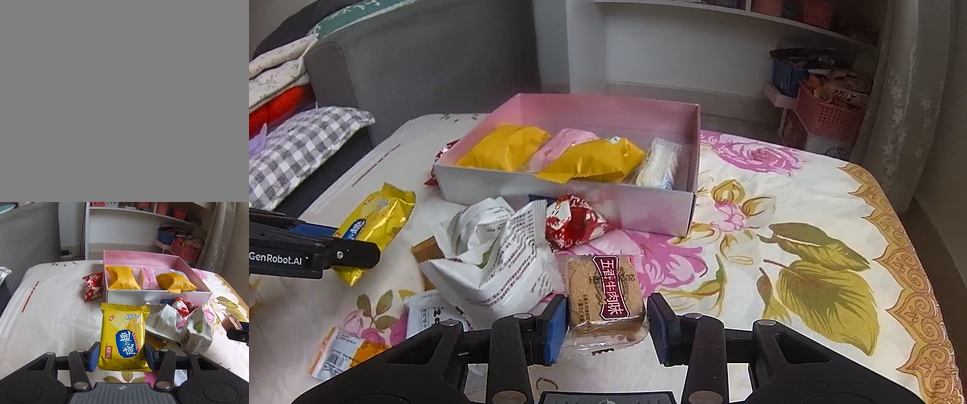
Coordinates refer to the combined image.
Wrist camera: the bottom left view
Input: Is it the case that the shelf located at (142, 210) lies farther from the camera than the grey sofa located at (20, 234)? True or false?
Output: True
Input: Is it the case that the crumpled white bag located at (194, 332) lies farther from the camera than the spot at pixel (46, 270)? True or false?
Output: False
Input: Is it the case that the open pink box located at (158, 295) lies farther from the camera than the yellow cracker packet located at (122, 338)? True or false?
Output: True
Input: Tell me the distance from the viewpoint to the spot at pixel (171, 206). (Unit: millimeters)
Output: Depth: 960 mm.
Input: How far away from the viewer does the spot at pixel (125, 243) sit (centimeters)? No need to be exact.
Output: Somewhere near 123 cm.
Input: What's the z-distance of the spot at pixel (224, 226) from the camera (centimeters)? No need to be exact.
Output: The spot at pixel (224, 226) sits about 67 cm away.
